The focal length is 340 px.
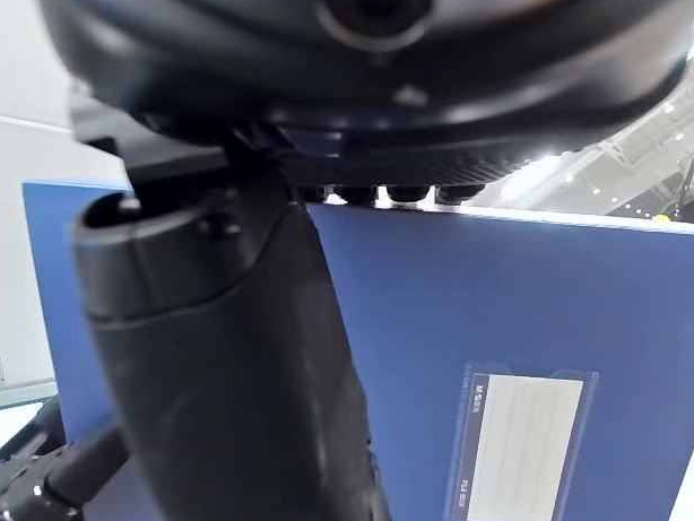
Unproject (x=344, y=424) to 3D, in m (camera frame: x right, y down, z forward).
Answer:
(0.000, 0.033, 0.067)

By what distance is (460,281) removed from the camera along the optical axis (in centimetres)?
13.0

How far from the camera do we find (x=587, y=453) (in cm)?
15.1

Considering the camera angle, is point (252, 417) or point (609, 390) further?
point (609, 390)

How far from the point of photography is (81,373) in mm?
151

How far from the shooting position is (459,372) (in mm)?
142

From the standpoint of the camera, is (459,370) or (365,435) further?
(459,370)

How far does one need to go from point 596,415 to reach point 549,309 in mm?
59

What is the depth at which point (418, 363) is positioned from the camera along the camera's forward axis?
141 millimetres

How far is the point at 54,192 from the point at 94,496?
0.426ft

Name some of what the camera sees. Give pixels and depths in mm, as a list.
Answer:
- label (517, 446): 149 mm
- folder (579, 304): 134 mm

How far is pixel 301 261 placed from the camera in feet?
0.208

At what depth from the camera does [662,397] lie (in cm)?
14.5

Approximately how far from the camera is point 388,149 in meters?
0.064

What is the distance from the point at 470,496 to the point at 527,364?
0.229 ft

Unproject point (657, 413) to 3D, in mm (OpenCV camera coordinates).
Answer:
(142, 70, 148)

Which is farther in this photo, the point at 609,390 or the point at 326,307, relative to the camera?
the point at 609,390

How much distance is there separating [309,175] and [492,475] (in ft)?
0.517
